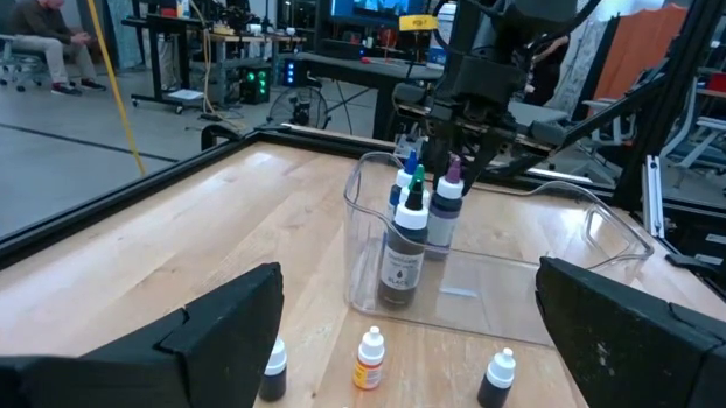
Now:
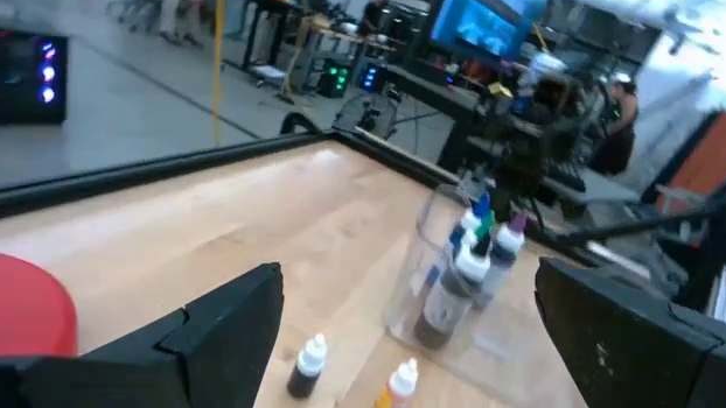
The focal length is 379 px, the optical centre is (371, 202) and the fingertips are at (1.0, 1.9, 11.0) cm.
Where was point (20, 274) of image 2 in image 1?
out of view
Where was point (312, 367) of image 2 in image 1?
[275, 365]
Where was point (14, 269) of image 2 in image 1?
out of view
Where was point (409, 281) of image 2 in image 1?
[361, 254]
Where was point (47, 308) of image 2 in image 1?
out of view
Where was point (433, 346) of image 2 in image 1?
[399, 307]
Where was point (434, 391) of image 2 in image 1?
[411, 345]
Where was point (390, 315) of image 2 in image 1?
[349, 291]
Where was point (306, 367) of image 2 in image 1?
[270, 367]
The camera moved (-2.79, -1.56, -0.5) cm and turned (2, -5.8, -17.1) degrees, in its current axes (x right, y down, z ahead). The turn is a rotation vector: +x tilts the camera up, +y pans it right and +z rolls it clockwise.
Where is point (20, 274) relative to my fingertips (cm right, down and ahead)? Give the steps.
Match in image 1: out of view, so can't triangulate
Depth ≈ 23.4 cm
Right of the camera ≈ -22.0 cm
Down from the camera ≈ 4.5 cm
From the fingertips = (right, down, depth) - fingertips = (-22.0, 4.5, 23.4) - (1.0, 1.9, 11.0) = (-23.0, 2.6, 12.4) cm
Between the fingers? no
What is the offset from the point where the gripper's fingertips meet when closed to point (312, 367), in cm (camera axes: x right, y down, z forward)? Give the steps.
Match in image 1: (275, 365)
Lens distortion: small
With the camera's turn undone = (275, 365) rotated by (-2, 5.8, 17.1) degrees = (269, 347)
Parallax in x = 269 - 312 = -43 px
Pixels from centre = 269 - 371 = -102 px
Depth = (focal length × move right - pixels from centre × move ahead) / parallax = (379 × (-2.79) - (-102) × (-0.5)) / (-43) = (-1057.41 - 51) / (-43) = -1108.41 / (-43) = 25.8 cm
Right of the camera = (x - centre x) × depth / focal length = (312 - 371) × 25.8 / 379 = -4.0 cm
Down from the camera = (y - centre y) × depth / focal length = (367 - 202) × 25.8 / 379 = 11.2 cm
From the fingertips = (right, down, depth) - fingertips = (-4.0, 11.2, 25.8) - (1.0, 1.9, 11.0) = (-5.0, 9.3, 14.8) cm
Between the fingers? no
